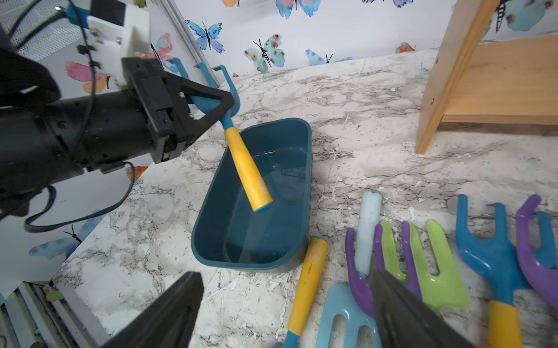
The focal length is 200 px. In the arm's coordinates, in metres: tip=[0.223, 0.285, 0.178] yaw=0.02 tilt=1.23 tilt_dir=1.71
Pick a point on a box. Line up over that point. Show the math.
Box: at (256, 241)
Going straight down, the gripper lands at: (329, 329)
Gap right in the image: about -0.097 m
Gap up in the image: about 0.108 m
Image right, in the arm's axes = (cos(yaw), sin(yaw)) = (cos(0.02), sin(0.02)) = (1.000, 0.020)
Image up, in the arm's axes = (-sin(yaw), cos(yaw)) = (-0.020, 1.000)
Move = gap right * image right + gap up * image up = -0.097 * (1.000, 0.020) + 0.108 * (-0.020, 1.000) = (-0.099, 0.106) m
Goal = tip + move = (0.223, 0.285) + (-0.099, 0.106) = (0.124, 0.391) m
Distance to move = sqrt((-0.099)^2 + 0.106^2) = 0.145 m
Lined up already (within 0.02 m)? 0.145 >= 0.02, so no
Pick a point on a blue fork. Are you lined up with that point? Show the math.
Blue fork: at (308, 264)
Going straight down, the gripper lands at: (329, 329)
Gap right in the image: about -0.015 m
Gap up in the image: about 0.059 m
Image right, in the arm's axes = (cos(yaw), sin(yaw)) = (cos(0.02), sin(0.02)) = (1.000, 0.020)
Image up, in the arm's axes = (-sin(yaw), cos(yaw)) = (-0.020, 1.000)
Move = gap right * image right + gap up * image up = -0.015 * (1.000, 0.020) + 0.059 * (-0.020, 1.000) = (-0.016, 0.059) m
Goal = tip + move = (0.223, 0.285) + (-0.016, 0.059) = (0.207, 0.344) m
Distance to move = sqrt((-0.016)^2 + 0.059^2) = 0.061 m
Lined up (within 0.02 m)? 0.061 >= 0.02, so no
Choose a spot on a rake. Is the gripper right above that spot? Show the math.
Rake: at (246, 168)
Going straight down, the gripper lands at: (329, 329)
Gap right in the image: about -0.060 m
Gap up in the image: about 0.134 m
Image right, in the arm's axes = (cos(yaw), sin(yaw)) = (cos(0.02), sin(0.02)) = (1.000, 0.020)
Image up, in the arm's axes = (-sin(yaw), cos(yaw)) = (-0.020, 1.000)
Move = gap right * image right + gap up * image up = -0.060 * (1.000, 0.020) + 0.134 * (-0.020, 1.000) = (-0.063, 0.133) m
Goal = tip + move = (0.223, 0.285) + (-0.063, 0.133) = (0.160, 0.418) m
Distance to move = sqrt((-0.063)^2 + 0.133^2) = 0.147 m
Lined up (within 0.02 m)? 0.147 >= 0.02, so no
